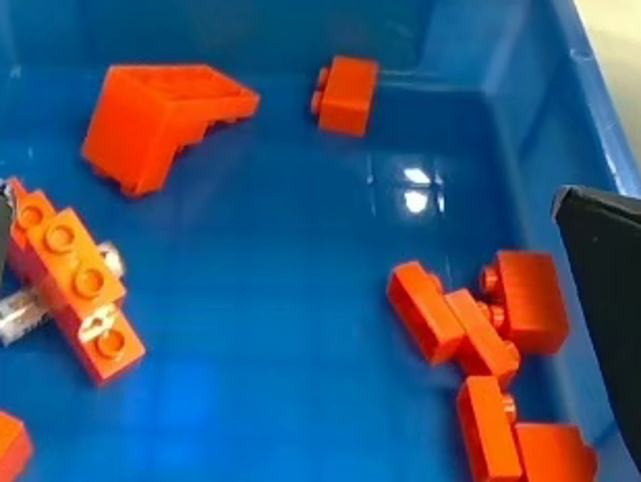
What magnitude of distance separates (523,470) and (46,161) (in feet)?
0.64

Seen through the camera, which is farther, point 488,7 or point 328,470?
point 488,7

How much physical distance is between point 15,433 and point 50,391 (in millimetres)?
26

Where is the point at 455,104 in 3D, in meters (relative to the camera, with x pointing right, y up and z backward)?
(0.054, 0.056, -0.343)

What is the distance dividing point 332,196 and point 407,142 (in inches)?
1.67

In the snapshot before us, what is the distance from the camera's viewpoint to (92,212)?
28.9 cm

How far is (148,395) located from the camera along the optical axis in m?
0.25

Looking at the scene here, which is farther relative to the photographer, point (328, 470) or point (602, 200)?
point (328, 470)

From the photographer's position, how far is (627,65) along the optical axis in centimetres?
37.5

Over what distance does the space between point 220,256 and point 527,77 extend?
13.4cm

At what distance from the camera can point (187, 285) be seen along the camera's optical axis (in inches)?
10.82

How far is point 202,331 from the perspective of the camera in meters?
0.27

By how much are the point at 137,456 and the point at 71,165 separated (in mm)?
118

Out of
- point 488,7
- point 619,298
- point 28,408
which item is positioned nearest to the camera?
point 619,298

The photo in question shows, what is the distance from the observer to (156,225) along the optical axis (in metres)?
0.29

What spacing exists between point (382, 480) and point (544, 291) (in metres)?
0.08

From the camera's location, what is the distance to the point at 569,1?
1.001ft

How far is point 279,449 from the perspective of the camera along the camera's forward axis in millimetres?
244

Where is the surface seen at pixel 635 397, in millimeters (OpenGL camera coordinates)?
(32, -16, -89)

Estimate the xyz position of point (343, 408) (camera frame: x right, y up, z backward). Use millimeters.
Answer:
(6, -50, -254)

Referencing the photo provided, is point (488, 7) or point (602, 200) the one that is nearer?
point (602, 200)

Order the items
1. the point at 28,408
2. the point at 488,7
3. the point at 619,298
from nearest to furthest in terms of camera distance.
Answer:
the point at 619,298 → the point at 28,408 → the point at 488,7

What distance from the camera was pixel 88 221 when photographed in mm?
286
